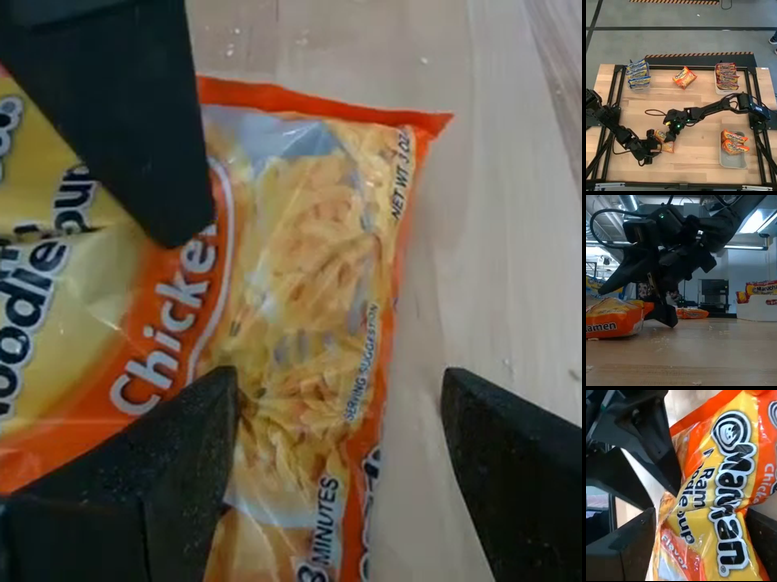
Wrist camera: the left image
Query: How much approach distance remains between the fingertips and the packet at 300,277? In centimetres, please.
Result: 1.8 centimetres along the approach axis.
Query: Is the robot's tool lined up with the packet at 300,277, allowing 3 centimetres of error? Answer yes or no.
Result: yes
